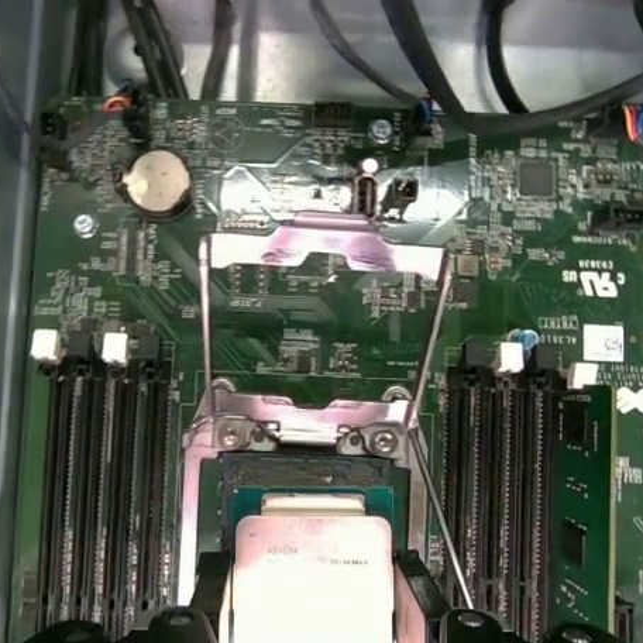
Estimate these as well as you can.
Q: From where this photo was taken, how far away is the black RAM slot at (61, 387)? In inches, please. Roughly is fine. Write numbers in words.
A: Seven inches.
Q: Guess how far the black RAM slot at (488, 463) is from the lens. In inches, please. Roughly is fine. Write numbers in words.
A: Seven inches.
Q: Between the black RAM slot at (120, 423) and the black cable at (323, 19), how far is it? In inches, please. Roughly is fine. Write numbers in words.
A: Five inches.
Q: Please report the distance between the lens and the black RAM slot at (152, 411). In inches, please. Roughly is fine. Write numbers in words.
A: Seven inches.
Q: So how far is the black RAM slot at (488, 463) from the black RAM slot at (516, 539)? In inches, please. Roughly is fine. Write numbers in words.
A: One inch.
